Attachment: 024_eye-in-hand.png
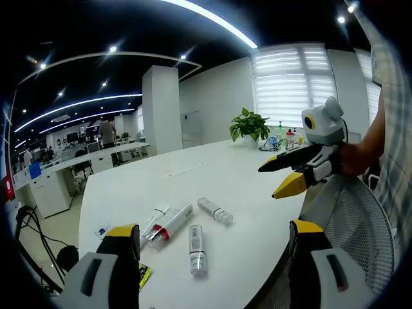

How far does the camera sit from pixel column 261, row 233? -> It's about 10.4in away.
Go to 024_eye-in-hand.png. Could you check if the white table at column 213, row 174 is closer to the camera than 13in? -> Nope.
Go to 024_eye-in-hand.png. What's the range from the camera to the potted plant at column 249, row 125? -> I'd say 44.5in.
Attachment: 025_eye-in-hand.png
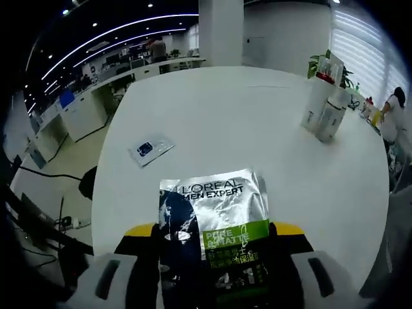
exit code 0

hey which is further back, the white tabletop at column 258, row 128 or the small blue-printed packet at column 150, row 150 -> The white tabletop is farther.
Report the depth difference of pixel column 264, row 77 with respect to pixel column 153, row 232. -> Approximately 19.2in.
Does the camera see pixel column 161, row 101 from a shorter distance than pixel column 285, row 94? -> Yep.
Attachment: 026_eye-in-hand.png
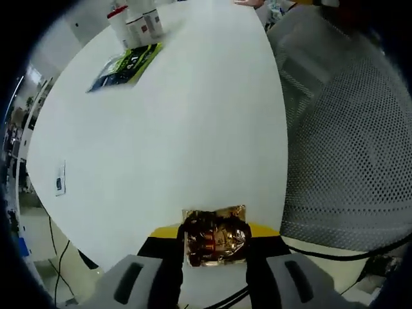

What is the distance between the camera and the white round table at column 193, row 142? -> Depth: 5.4in.
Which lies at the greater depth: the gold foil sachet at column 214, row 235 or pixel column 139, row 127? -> I think pixel column 139, row 127.
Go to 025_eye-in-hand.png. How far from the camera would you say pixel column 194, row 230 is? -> Approximately 3.8in.
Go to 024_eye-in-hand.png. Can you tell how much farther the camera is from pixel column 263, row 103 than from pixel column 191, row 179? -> Pixel column 263, row 103 sits 69.6in further back.
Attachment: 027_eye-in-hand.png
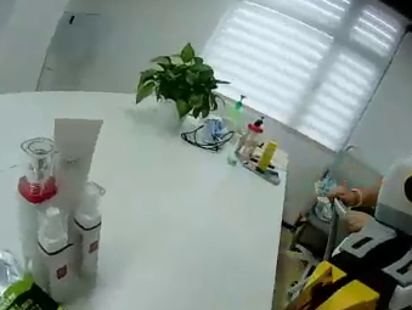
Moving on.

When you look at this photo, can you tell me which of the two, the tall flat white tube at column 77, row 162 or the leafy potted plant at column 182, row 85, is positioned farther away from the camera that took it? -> The leafy potted plant, I'd say.
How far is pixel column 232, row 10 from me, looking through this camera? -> Looks like 94.4in.
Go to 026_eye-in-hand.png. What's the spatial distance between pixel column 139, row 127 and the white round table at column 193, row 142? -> Somewhere around 2.8in.
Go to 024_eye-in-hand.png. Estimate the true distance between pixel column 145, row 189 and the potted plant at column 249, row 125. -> It comes to 38.0in.
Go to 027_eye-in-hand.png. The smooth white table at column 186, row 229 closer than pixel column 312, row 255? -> Yep.
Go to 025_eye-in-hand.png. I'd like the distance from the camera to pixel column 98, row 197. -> Its depth is about 5.0in.
